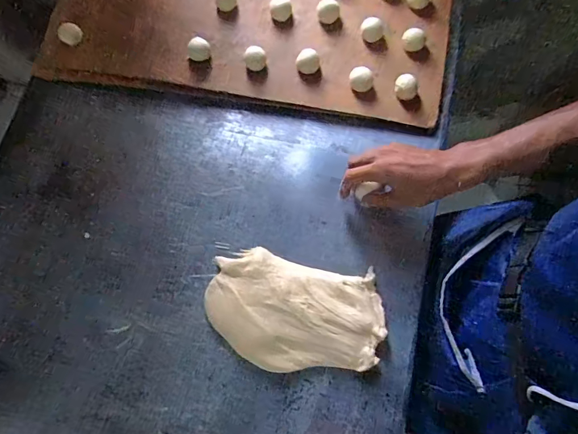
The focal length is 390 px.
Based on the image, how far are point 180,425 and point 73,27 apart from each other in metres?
0.606

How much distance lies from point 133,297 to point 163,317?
4.9 cm

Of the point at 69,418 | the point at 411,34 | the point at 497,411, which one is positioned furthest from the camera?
the point at 411,34

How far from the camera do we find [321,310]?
0.494m

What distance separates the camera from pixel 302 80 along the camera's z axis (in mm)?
592

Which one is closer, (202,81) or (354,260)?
(354,260)

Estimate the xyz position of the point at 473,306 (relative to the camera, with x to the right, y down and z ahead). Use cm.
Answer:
(20.9, 10.1, 44.7)

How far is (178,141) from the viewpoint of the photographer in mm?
584

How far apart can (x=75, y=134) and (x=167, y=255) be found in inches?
9.09

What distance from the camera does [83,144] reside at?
1.887 feet

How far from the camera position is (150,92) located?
610 millimetres

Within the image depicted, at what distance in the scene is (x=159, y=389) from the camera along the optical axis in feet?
1.618

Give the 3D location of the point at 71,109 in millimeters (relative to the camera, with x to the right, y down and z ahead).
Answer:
(-328, -163, 597)

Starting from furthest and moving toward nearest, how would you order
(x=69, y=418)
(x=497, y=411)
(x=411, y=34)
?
(x=411, y=34)
(x=69, y=418)
(x=497, y=411)

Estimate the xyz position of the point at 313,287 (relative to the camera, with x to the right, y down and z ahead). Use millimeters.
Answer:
(32, 90, 505)

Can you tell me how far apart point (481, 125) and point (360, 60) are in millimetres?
203

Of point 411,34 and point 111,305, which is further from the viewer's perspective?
point 411,34

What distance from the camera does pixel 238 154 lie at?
576 millimetres

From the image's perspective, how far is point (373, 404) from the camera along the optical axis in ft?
1.598

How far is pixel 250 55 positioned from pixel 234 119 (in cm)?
9.7

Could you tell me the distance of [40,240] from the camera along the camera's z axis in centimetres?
54.3

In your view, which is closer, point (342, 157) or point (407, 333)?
point (407, 333)

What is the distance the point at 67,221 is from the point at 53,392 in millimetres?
221
